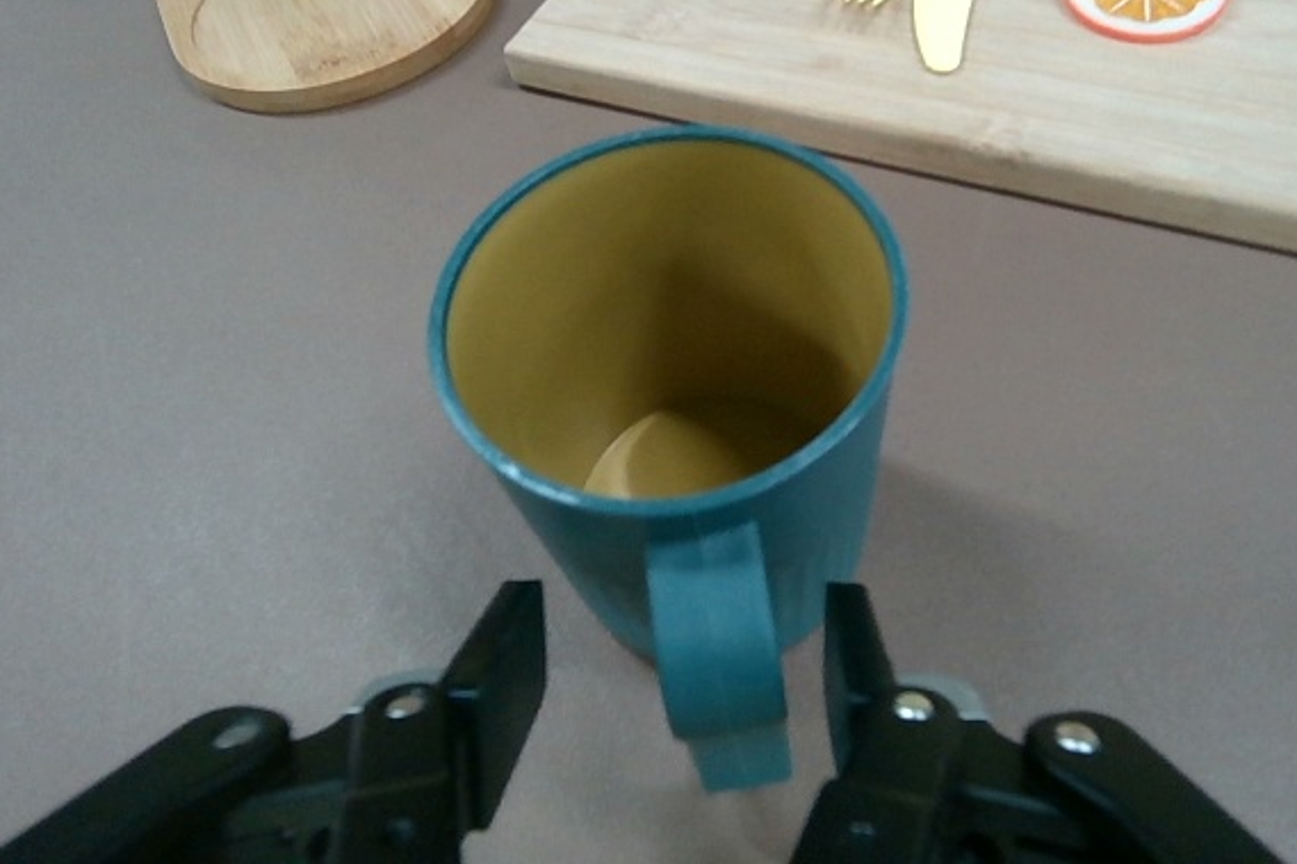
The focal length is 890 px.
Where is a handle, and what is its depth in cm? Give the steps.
Location: (716, 646)
Edges: (657, 665), (779, 650)
Size in the image = √((779 − 657)² + (665 − 650)²) = 123 px
True size ≈ 1.8 cm
Distance = focal length × true size / size in the image = 890 × 1.8 / 123 = 13.0 cm
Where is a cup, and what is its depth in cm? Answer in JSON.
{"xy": [671, 318], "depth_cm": 21.9}
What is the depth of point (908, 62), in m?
0.310
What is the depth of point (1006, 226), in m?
0.282
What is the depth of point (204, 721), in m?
0.109
